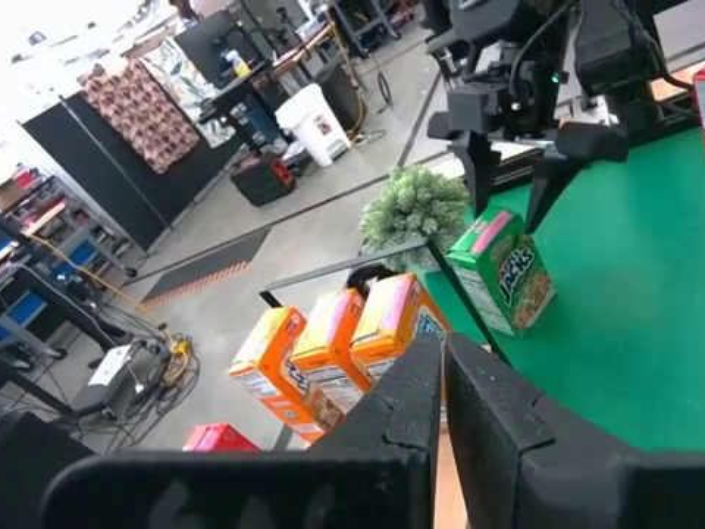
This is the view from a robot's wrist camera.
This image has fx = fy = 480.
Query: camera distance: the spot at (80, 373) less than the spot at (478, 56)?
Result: No.
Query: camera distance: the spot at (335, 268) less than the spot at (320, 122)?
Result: Yes.
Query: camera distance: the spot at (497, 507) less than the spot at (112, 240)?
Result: Yes.
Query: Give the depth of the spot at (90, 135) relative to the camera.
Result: Approx. 16.6 ft.
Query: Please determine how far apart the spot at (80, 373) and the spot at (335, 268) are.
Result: Approx. 12.7 ft.
